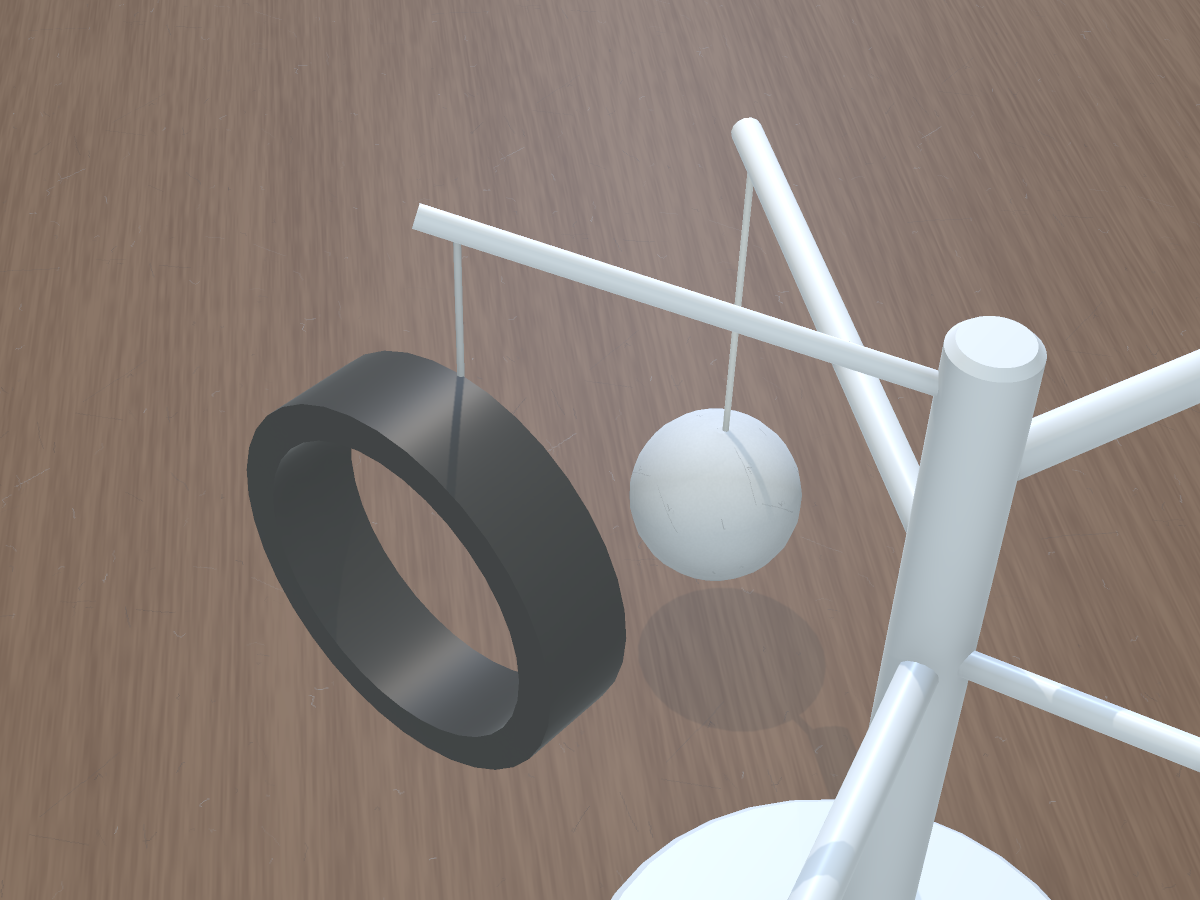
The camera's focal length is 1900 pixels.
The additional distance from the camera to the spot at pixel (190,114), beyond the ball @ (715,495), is 304 mm.
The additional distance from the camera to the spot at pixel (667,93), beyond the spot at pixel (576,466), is 199 mm.
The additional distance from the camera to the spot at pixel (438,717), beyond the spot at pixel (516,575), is 58 mm.
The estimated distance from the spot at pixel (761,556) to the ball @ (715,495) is 29 mm.
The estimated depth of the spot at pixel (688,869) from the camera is 577 mm.
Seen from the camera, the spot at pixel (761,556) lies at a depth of 611 mm.
